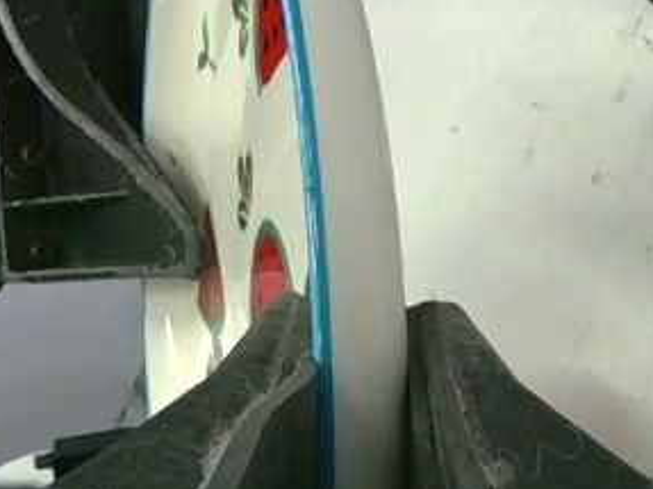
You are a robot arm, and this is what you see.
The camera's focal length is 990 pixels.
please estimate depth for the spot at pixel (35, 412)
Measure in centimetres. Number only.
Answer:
84.3
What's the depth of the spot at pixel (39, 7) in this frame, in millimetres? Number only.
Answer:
304
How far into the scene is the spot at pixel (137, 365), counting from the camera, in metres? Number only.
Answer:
0.871
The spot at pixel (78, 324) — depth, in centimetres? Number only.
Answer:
83.8
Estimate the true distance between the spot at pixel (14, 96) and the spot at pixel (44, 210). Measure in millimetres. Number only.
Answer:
37
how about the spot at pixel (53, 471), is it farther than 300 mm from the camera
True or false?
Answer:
True.
